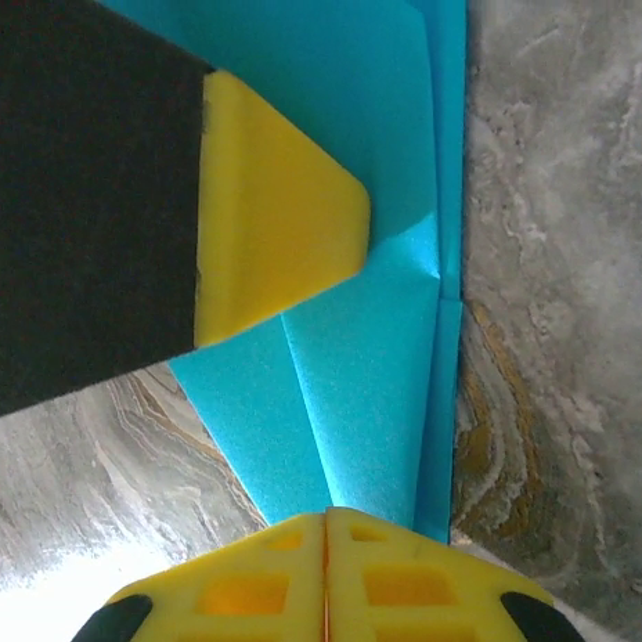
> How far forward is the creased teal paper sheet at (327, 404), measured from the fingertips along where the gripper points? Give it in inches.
approximately 0.9 inches
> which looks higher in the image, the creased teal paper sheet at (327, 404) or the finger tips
the creased teal paper sheet at (327, 404)
